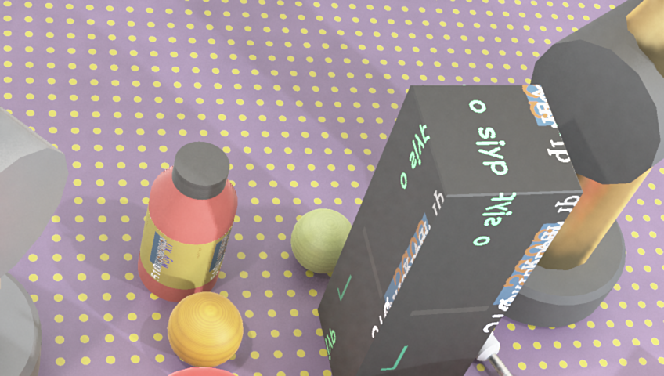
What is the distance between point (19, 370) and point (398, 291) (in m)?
0.203

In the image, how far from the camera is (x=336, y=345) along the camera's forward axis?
0.691 metres

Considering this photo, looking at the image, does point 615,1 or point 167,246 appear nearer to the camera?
point 167,246

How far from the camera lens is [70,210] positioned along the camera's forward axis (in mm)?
730

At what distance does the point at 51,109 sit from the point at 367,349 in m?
0.279

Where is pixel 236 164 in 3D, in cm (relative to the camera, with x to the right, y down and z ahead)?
(-6.2, -1.6, 78.1)

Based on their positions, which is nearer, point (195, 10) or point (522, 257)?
point (522, 257)

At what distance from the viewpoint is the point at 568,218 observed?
27.66 inches

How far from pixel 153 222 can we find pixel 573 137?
0.774ft

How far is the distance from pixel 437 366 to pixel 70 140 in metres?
0.277

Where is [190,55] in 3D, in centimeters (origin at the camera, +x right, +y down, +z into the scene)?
(-9.8, -9.2, 82.9)

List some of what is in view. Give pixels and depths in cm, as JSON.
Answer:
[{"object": "ball", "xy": [205, 329], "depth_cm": 65.5}, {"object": "box", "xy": [447, 230], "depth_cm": 55.3}]

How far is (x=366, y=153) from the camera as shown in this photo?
812 mm

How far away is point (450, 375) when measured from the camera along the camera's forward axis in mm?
684

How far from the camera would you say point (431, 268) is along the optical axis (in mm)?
579

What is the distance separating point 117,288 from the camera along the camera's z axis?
2.310 feet

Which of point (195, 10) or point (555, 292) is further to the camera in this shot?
point (195, 10)

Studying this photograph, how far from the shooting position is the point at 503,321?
0.753m
